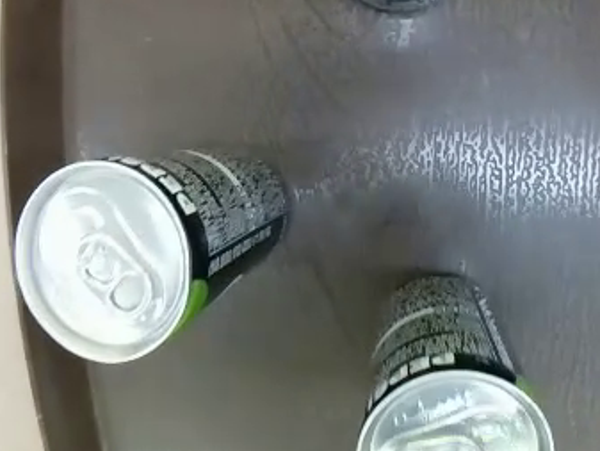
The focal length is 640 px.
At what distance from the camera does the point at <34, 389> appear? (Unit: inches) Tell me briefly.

The estimated depth of the point at <34, 389> from the camera is 11.0 in.

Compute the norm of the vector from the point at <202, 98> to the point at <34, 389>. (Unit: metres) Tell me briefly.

Going straight from the point at <202, 98> to the point at <34, 389> covers 0.152 m.

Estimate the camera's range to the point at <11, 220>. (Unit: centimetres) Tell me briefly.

The range from the camera to the point at <11, 220> is 26.6 cm.

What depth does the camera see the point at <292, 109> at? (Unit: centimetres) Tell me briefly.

The point at <292, 109> lies at roughly 26.5 cm from the camera.

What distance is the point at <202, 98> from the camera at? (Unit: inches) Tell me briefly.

From the viewpoint of this photo, the point at <202, 98> is 10.7 in away.

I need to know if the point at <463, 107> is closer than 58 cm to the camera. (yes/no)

Yes.

